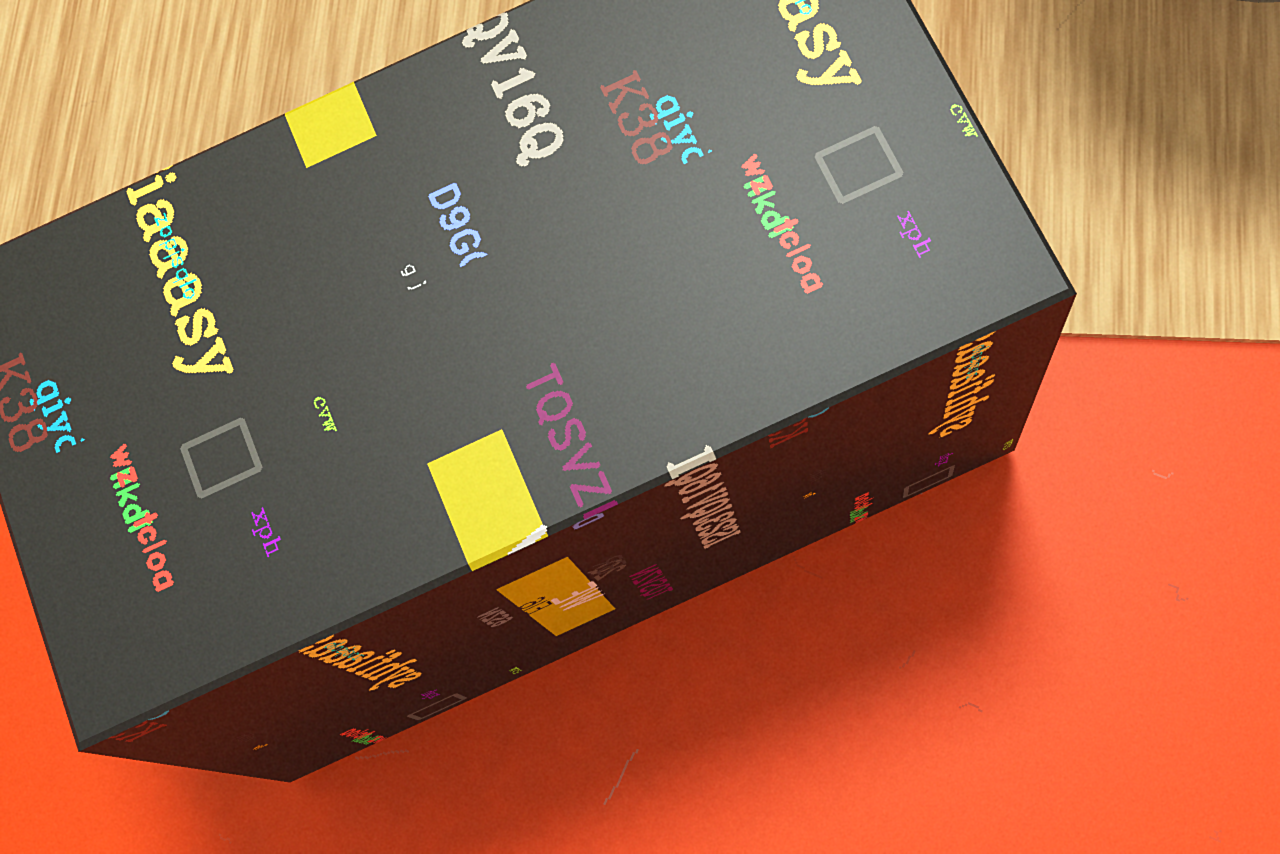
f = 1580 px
Given point (395, 676) and point (691, 378), return the one farther from the camera. Answer: point (395, 676)
Find the depth of point (619, 424). Measure in cm. Answer: 18.8 cm
What's the range from the camera to the box at (501, 364) in cm? Answer: 19.2 cm
what depth is point (833, 94) at
Measure in cm. Answer: 19.5 cm
What distance separates point (461, 247) from the camera in cm? Answer: 19.6 cm
What is the direct line distance between point (461, 247) and the box at (501, 364) in cm? Answer: 1.6 cm
